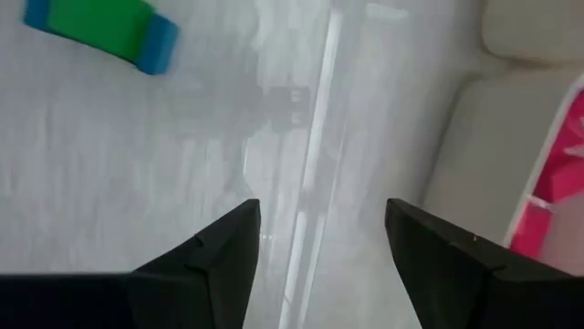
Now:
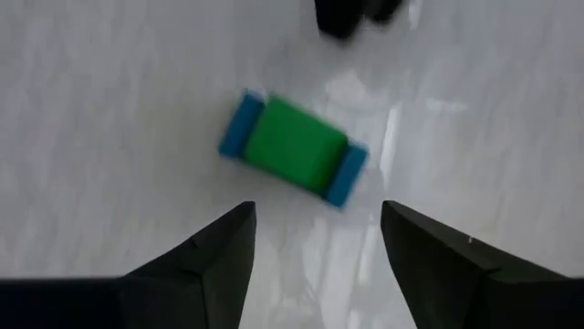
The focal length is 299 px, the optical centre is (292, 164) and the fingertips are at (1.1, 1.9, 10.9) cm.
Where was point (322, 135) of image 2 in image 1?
[130, 11]
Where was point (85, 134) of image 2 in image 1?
out of view
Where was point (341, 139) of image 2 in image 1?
[145, 13]
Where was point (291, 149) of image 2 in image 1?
[98, 22]
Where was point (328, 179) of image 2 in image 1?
[137, 49]
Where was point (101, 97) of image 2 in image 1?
out of view
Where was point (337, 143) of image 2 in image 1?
[144, 16]
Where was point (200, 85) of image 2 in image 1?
out of view
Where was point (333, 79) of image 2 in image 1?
out of view
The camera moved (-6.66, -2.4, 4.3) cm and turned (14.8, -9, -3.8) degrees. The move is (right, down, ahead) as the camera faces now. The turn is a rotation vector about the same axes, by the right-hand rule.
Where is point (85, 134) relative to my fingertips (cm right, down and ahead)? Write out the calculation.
In image 1: out of view, so can't triangulate
Depth by eye ~ 15.2 cm
Right of the camera ~ -10.7 cm
Down from the camera ~ -1.5 cm
From the fingertips = (right, down, depth) - fingertips = (-10.7, -1.5, 15.2) - (1.1, 1.9, 10.9) = (-11.8, -3.4, 4.3) cm
Is that point where the fingertips would close? no
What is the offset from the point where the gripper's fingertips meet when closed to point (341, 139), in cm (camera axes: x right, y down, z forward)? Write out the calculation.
In image 1: (145, 13)
Lens distortion: small
Corrected for the turn = (145, 13) rotated by (-14.8, 9, 3.8) degrees = (216, 100)
Parallax in x = 216 - 341 = -125 px
Pixels from centre = 216 - 292 = -76 px
Depth = (focal length * move right - pixels from centre * move ahead) / parallax = (299 * (-6.66) - (-76) * 4.3) / (-125) = (-1991.34 - (-326.8)) / (-125) = -1664.54 / (-125) = 13.3 cm
Right of the camera = (x - centre x) * depth / focal length = (341 - 292) * 13.3 / 299 = 2.2 cm
Down from the camera = (y - centre y) * depth / focal length = (139 - 164) * 13.3 / 299 = -1.1 cm
From the fingertips = (right, down, depth) - fingertips = (2.2, -1.1, 13.3) - (1.1, 1.9, 10.9) = (1.1, -3.0, 2.4) cm
Is that point where the fingertips would close? no
